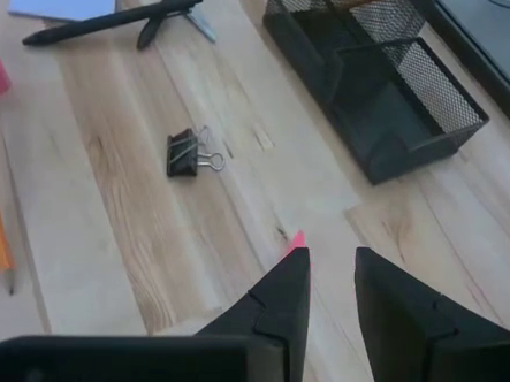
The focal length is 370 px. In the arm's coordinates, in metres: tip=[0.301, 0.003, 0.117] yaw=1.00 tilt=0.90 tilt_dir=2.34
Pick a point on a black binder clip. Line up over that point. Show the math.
Black binder clip: at (183, 152)
Where the gripper would land: (253, 332)
Gap right in the image ≈ -0.058 m
Gap up in the image ≈ 0.116 m
Image right, in the arm's axes = (cos(yaw), sin(yaw)) = (cos(1.00), sin(1.00)) = (0.540, 0.841)
Image up, in the arm's axes = (-sin(yaw), cos(yaw)) = (-0.841, 0.540)
Move = gap right × image right + gap up × image up = -0.058 × (0.540, 0.841) + 0.116 × (-0.841, 0.540) = (-0.129, 0.014) m
Goal = tip + move = (0.301, 0.003) + (-0.129, 0.014) = (0.172, 0.017) m
Distance to move = √((-0.129)² + 0.014²) = 0.130 m
Already lined up (within 0.02 m)? 0.130 ≥ 0.02, so no
